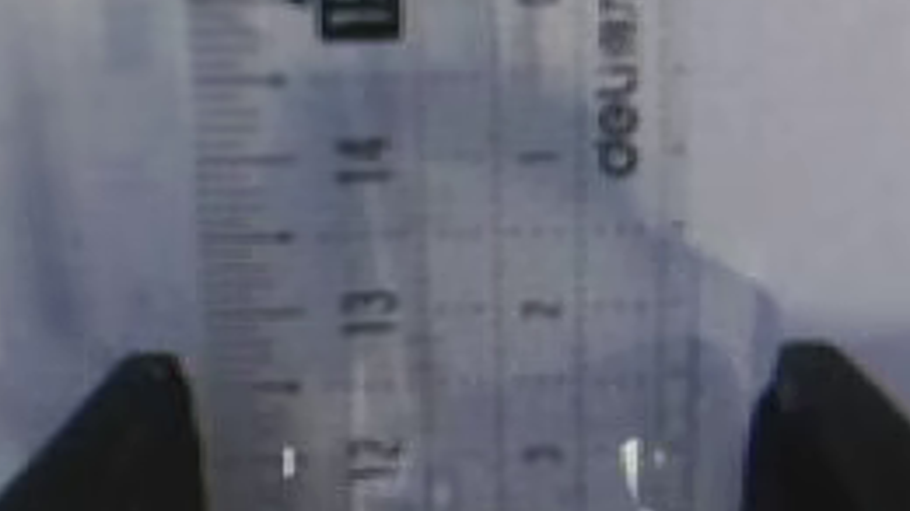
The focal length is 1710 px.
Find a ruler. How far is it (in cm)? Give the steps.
Location: (442, 243)
Edges: (206, 432), (685, 415)
Apparent size = √((685 - 206)² + (432 - 415)²) = 479 px
Actual size ≈ 3.3 cm
Distance from the camera = focal length × actual size / apparent size = 1710 × 3.3 / 479 = 11.8 cm
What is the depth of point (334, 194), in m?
0.11
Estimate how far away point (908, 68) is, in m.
0.12
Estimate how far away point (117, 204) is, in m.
0.12
